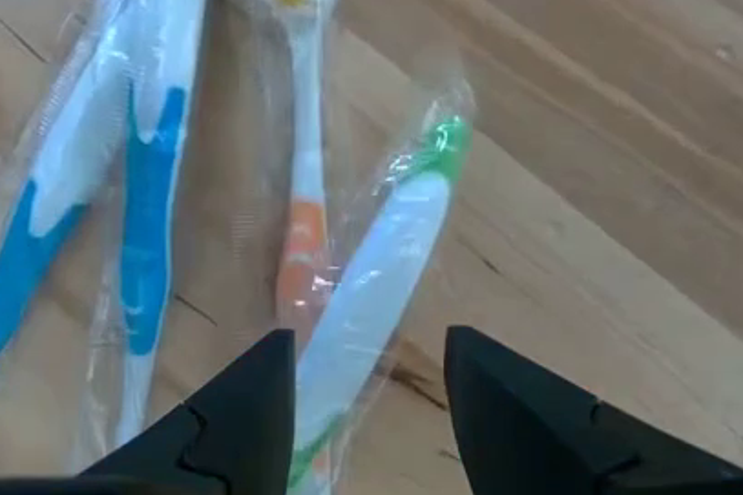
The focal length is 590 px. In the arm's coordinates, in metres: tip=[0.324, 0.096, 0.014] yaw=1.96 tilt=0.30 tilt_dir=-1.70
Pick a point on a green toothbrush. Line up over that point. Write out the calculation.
Green toothbrush: pixel (376, 284)
Spot straight below the gripper: (396, 313)
Offset right in the picture ≈ -0.005 m
Offset up in the picture ≈ 0.006 m
Picture right, in the arm's axes = (cos(yaw), sin(yaw)) = (cos(1.96), sin(1.96)) = (-0.379, 0.925)
Picture up, in the arm's axes = (-sin(yaw), cos(yaw)) = (-0.925, -0.379)
Move = offset right × picture right + offset up × picture up = -0.005 × (-0.379, 0.925) + 0.006 × (-0.925, -0.379) = (-0.004, -0.007) m
New position = tip + move = (0.324, 0.096) + (-0.004, -0.007) = (0.320, 0.089) m
Length of the move = √((-0.004)² + (-0.007)²) = 0.008 m
Already lined up (within 0.02 m)? 0.008 < 0.02, so yes
